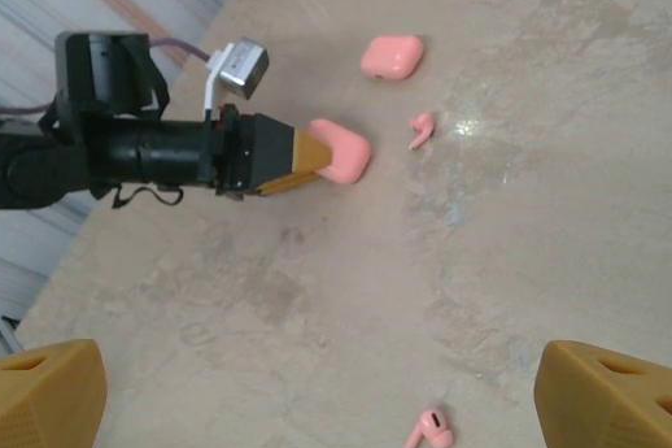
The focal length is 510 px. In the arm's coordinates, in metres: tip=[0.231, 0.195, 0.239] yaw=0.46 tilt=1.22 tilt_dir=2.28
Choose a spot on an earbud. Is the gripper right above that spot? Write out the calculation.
Earbud: at (424, 121)
Spot straight below the gripper: below the picture
Offset right in the picture ~ -0.044 m
Offset up in the picture ~ 0.262 m
Picture right, in the arm's axes = (cos(yaw), sin(yaw)) = (cos(0.46), sin(0.46)) = (0.896, 0.444)
Picture up, in the arm's axes = (-sin(yaw), cos(yaw)) = (-0.444, 0.896)
Move = offset right * picture right + offset up * picture up = -0.044 * (0.896, 0.444) + 0.262 * (-0.444, 0.896) = (-0.156, 0.215) m
Goal = tip + move = (0.231, 0.195) + (-0.156, 0.215) = (0.075, 0.410) m
Length of the move = sqrt((-0.156)**2 + 0.215**2) = 0.266 m
Lined up (within 0.02 m)? 0.266 >= 0.02, so no
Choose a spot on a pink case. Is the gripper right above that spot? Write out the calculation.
Pink case: at (392, 56)
Spot straight below the gripper: below the picture
Offset right in the picture ~ -0.061 m
Offset up in the picture ~ 0.346 m
Picture right, in the arm's axes = (cos(yaw), sin(yaw)) = (cos(0.46), sin(0.46)) = (0.896, 0.444)
Picture up, in the arm's axes = (-sin(yaw), cos(yaw)) = (-0.444, 0.896)
Move = offset right * picture right + offset up * picture up = -0.061 * (0.896, 0.444) + 0.346 * (-0.444, 0.896) = (-0.208, 0.283) m
Goal = tip + move = (0.231, 0.195) + (-0.208, 0.283) = (0.023, 0.478) m
Length of the move = sqrt((-0.208)**2 + 0.283**2) = 0.351 m
Lined up (within 0.02 m)? 0.351 >= 0.02, so no
